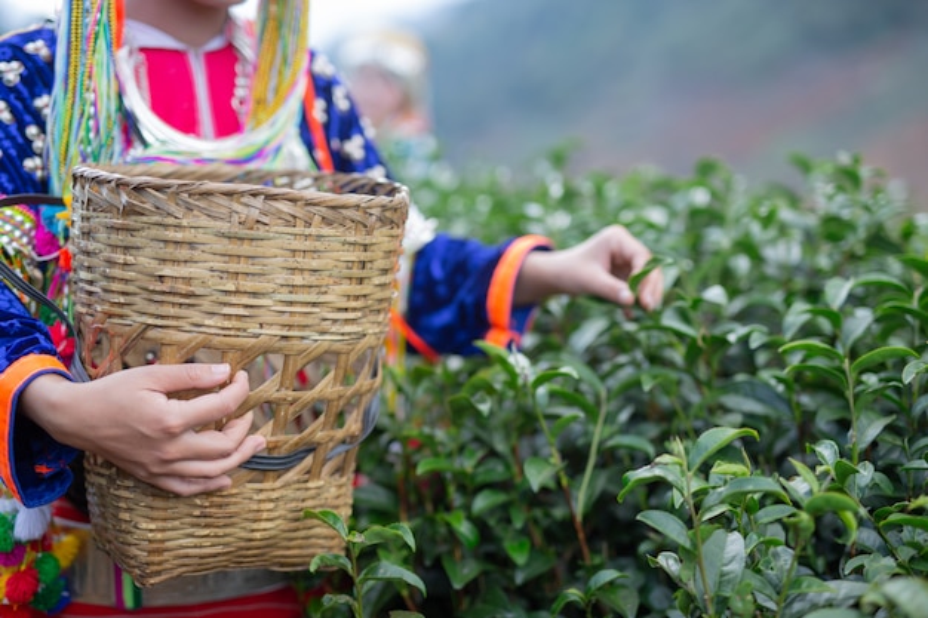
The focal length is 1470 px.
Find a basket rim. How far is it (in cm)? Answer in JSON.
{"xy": [232, 185], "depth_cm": 111.6}
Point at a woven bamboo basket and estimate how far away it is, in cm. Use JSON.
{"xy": [243, 314], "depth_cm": 113.6}
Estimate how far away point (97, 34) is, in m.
1.28
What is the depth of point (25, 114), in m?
1.31
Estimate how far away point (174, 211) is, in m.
1.12
